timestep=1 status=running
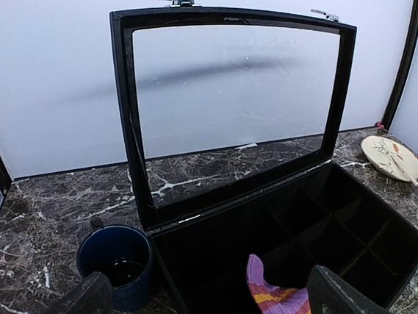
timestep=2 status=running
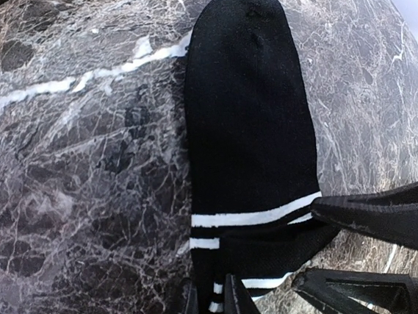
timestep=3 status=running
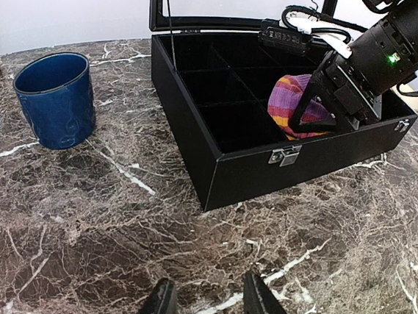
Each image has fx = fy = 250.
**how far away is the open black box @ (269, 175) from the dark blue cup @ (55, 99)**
22 centimetres.

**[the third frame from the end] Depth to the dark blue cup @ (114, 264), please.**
32 centimetres.

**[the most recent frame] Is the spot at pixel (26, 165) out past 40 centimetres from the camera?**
No.

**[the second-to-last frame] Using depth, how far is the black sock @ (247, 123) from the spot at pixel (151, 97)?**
5 centimetres.

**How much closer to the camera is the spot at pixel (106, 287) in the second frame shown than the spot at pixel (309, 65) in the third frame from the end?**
43 centimetres.

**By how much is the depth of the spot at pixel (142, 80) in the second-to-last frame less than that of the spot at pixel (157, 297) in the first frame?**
19 centimetres.

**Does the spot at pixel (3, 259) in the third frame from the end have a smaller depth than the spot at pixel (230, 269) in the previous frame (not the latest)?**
No.

